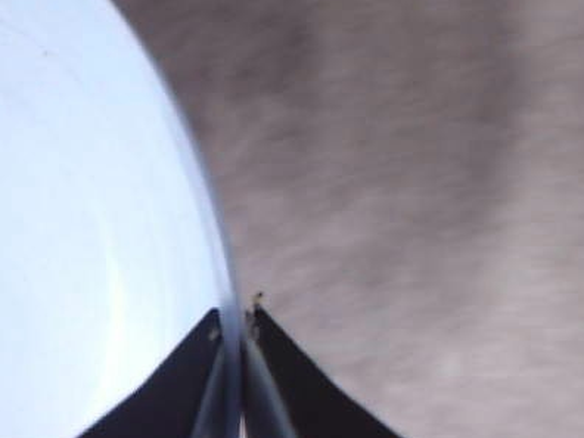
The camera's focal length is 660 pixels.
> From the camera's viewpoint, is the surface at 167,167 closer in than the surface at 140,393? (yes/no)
No.
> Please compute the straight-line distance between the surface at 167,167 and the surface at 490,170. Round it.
4 inches.
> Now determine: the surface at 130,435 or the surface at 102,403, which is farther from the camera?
The surface at 102,403.
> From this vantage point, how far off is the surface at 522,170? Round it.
8 inches.
